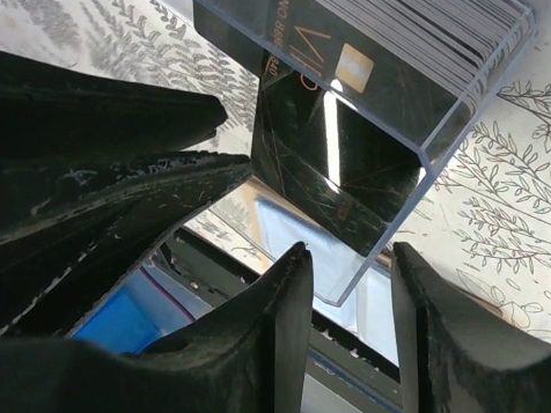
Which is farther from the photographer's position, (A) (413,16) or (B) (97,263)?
(B) (97,263)

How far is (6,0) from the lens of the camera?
351mm

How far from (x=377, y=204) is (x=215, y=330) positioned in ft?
0.257

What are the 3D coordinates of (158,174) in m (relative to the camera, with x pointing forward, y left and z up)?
(0.127, 0.028, 0.008)

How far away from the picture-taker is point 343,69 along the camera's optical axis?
114 mm

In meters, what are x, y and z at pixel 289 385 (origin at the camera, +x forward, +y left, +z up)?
(0.100, -0.003, -0.035)

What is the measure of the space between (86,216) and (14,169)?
25 mm

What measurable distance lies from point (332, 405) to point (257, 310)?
48.2 centimetres

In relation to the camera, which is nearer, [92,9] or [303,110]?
[303,110]

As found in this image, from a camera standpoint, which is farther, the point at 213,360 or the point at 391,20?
the point at 391,20

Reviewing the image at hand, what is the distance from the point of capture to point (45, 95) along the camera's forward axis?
0.119 m

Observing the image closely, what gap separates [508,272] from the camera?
196 millimetres

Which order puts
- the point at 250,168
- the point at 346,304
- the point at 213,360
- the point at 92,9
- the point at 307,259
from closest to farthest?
the point at 213,360 → the point at 307,259 → the point at 250,168 → the point at 92,9 → the point at 346,304

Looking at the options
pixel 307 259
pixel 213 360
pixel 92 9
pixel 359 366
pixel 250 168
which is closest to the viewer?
pixel 213 360

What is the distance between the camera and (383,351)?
1.046ft

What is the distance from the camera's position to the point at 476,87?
0.104m

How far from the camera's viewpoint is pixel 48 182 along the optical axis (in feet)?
0.356

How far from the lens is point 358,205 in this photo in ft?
0.509

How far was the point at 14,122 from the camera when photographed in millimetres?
120

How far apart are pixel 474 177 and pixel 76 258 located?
5.06 inches

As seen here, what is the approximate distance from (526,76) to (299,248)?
0.080 metres

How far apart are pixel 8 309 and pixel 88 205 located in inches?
1.35

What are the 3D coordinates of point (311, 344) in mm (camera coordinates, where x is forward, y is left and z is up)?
(439, -33, -119)
